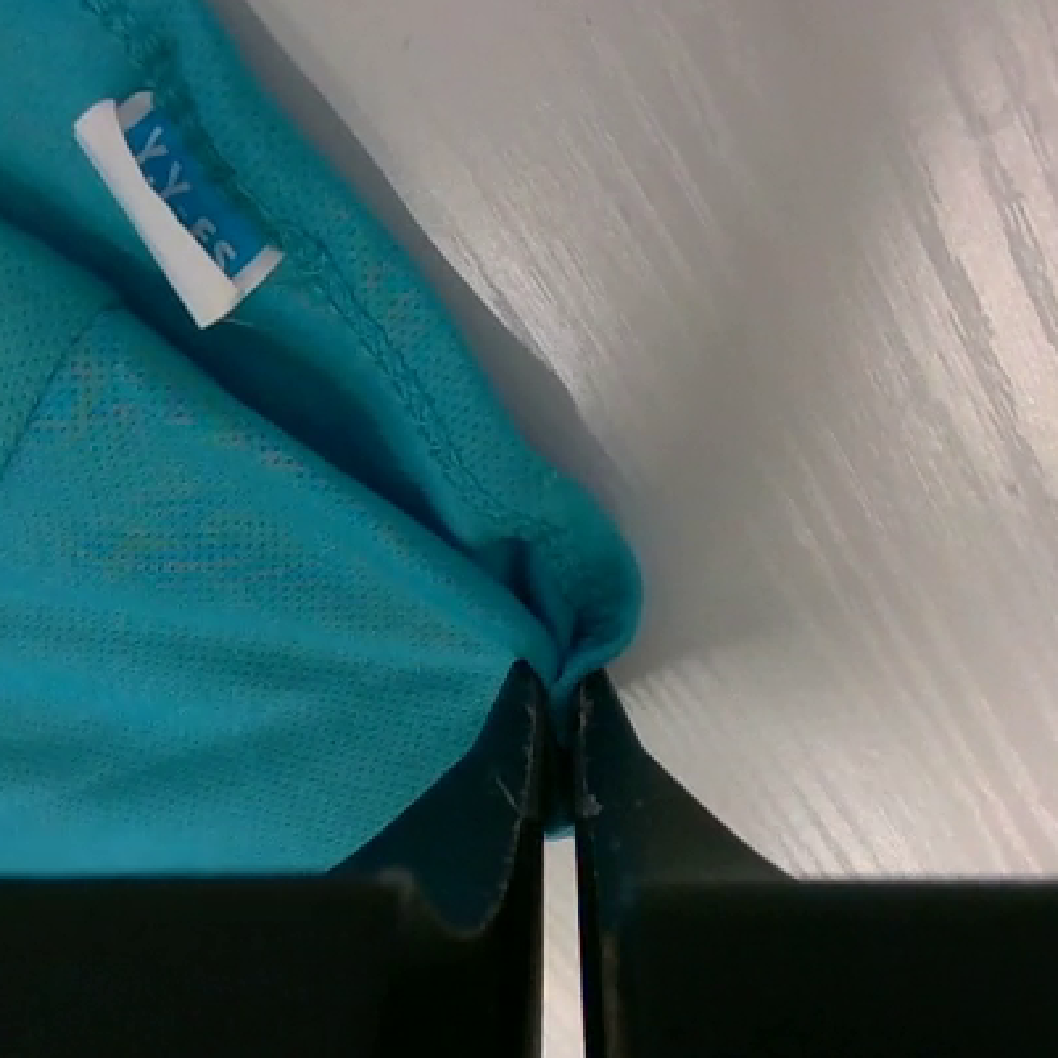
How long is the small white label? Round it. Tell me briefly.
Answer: About 3 cm, I think.
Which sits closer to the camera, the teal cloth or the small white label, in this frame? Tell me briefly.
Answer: It looks like the small white label is nearer.
